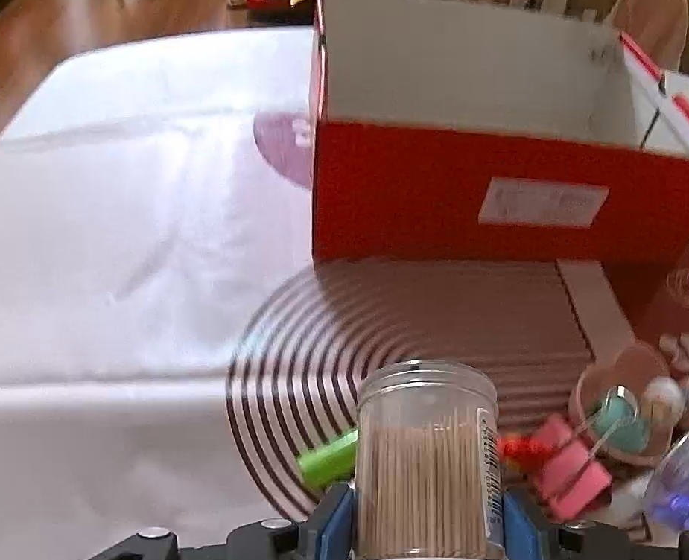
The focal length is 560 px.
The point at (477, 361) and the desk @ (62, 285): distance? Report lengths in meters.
0.278 m
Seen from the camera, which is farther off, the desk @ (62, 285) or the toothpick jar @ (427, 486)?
The desk
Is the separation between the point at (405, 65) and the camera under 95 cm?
Yes
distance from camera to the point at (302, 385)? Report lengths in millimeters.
302 mm
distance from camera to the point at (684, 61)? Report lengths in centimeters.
104.7 cm
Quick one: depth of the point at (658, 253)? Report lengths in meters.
0.382 m
